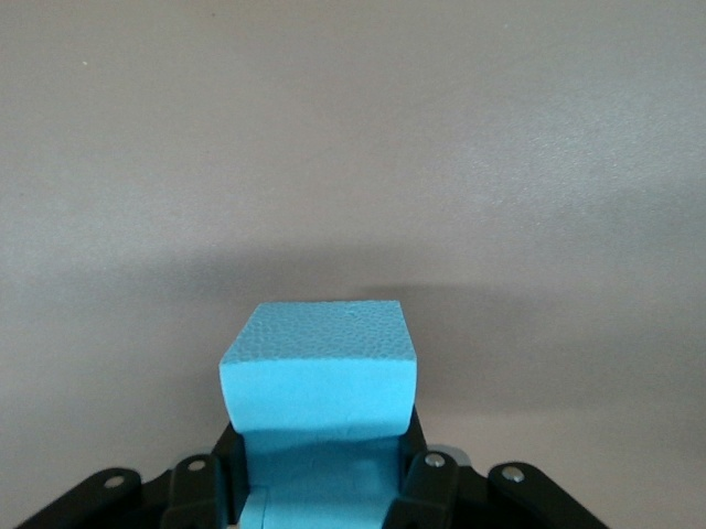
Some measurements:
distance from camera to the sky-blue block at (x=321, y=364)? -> Around 120 millimeters
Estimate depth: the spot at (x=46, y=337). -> Around 256 millimeters
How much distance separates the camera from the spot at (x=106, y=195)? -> Around 244 millimeters
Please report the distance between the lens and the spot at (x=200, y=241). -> Around 240 millimeters
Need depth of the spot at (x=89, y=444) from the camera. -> Around 260 millimeters
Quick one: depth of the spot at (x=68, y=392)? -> Around 258 millimeters
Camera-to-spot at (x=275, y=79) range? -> Around 227 millimeters
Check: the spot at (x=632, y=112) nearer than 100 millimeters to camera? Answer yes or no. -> No
